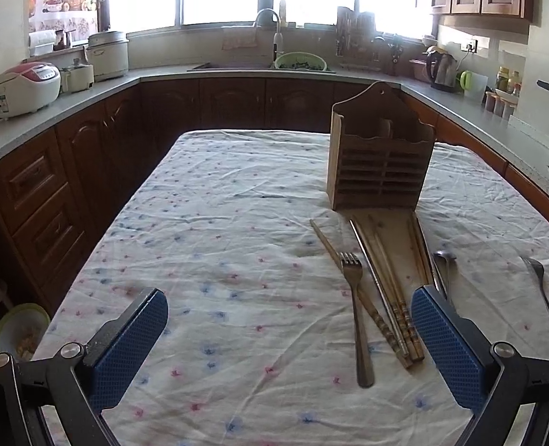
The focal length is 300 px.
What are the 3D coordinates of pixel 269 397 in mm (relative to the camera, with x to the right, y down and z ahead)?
(-5, 142, 209)

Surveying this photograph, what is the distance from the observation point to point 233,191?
0.465 m

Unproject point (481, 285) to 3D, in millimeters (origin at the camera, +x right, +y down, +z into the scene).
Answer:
(256, 83, 298)

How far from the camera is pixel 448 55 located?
4.109 ft

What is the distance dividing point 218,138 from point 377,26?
1843 millimetres

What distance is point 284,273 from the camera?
325 mm

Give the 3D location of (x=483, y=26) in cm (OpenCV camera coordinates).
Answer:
(117.5, -109.5, 106.8)

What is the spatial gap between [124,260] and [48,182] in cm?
82.2

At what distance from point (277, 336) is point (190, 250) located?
0.157 meters

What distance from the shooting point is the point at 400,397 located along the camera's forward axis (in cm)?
20.2

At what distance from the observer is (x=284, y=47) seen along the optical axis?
1699 mm

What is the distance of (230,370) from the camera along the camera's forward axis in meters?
0.228

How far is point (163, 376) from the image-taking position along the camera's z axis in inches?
8.52

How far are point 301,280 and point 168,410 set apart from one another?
0.192m

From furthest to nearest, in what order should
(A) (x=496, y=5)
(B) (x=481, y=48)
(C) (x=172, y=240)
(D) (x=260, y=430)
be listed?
(B) (x=481, y=48)
(A) (x=496, y=5)
(C) (x=172, y=240)
(D) (x=260, y=430)

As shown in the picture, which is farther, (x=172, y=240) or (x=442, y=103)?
(x=442, y=103)

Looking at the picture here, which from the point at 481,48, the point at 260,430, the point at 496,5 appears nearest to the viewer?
the point at 260,430

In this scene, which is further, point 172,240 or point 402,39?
point 402,39

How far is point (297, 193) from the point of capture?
0.467 meters

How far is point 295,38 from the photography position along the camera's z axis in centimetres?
167.5

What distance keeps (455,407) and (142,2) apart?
2685mm

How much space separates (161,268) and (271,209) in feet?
0.589

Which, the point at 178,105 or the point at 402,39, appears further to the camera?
the point at 402,39
